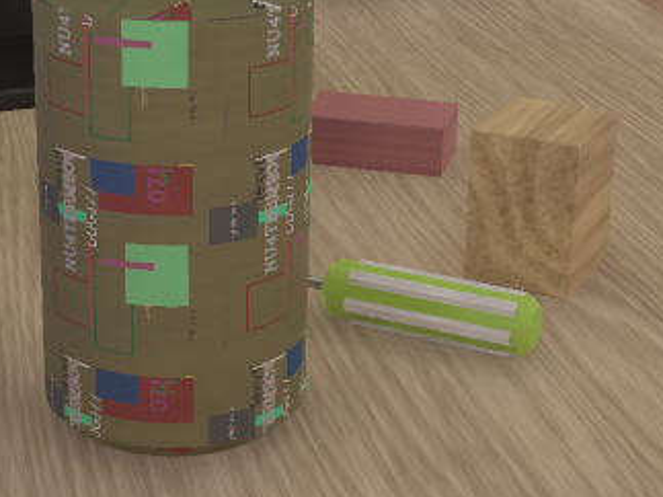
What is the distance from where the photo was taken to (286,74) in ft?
1.505

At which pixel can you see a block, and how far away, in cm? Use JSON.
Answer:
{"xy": [382, 132], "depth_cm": 71.1}

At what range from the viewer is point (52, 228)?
1.560 feet

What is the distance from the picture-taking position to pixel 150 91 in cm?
44.3

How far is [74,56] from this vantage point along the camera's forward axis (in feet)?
1.468
